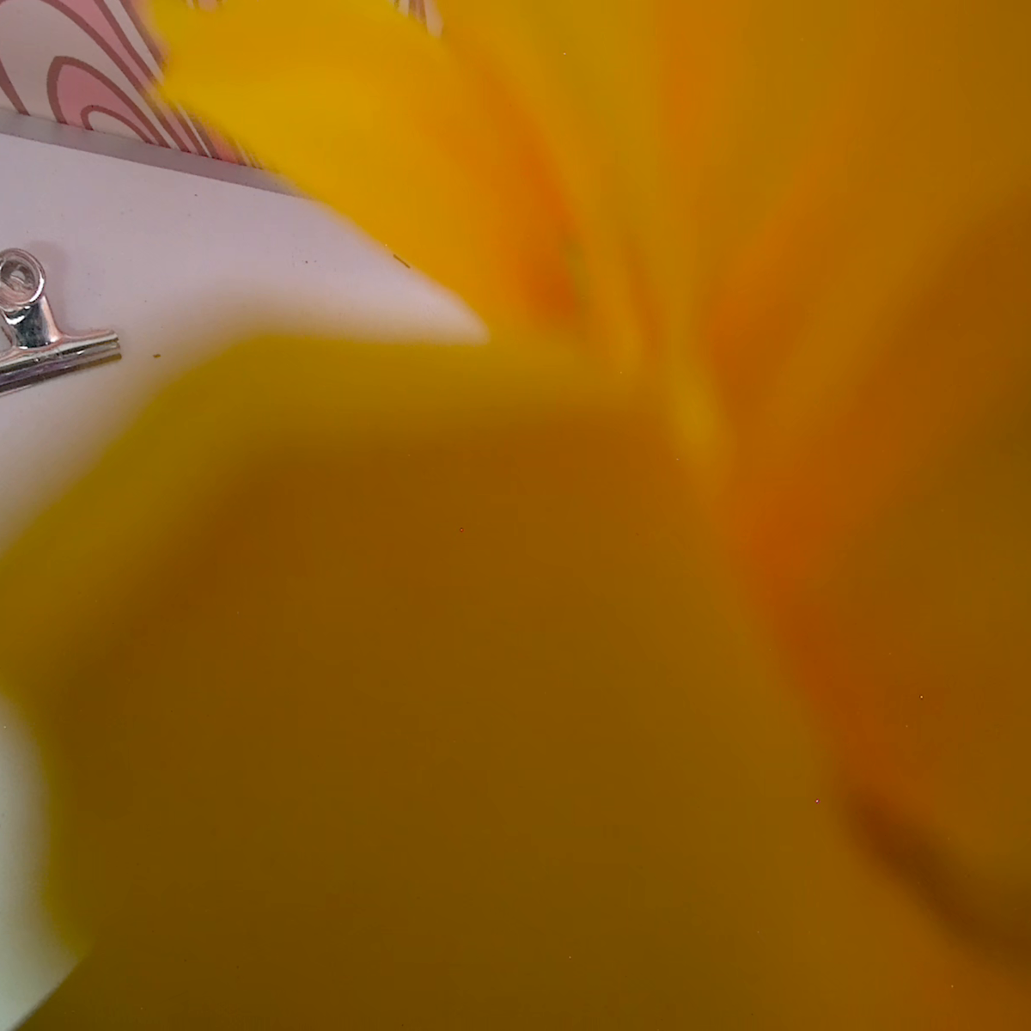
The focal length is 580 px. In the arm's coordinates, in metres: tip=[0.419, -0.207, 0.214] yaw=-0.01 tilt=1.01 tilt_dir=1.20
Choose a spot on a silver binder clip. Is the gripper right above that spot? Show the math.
Silver binder clip: at (39, 336)
Where the gripper would land: (215, 814)
Offset right in the image ≈ -0.113 m
Offset up in the image ≈ 0.195 m
Image right, in the arm's axes = (cos(yaw), sin(yaw)) = (cos(-0.01), sin(-0.01)) = (1.000, -0.010)
Image up, in the arm's axes = (-sin(yaw), cos(yaw)) = (0.010, 1.000)
Move = offset right · image right + offset up · image up = -0.113 · (1.000, -0.010) + 0.195 · (0.010, 1.000) = (-0.111, 0.196) m
New position = tip + move = (0.419, -0.207) + (-0.111, 0.196) = (0.308, -0.011) m
Length of the move = √((-0.111)² + 0.196²) = 0.225 m
Lined up (within 0.02 m)? 0.225 ≥ 0.02, so no
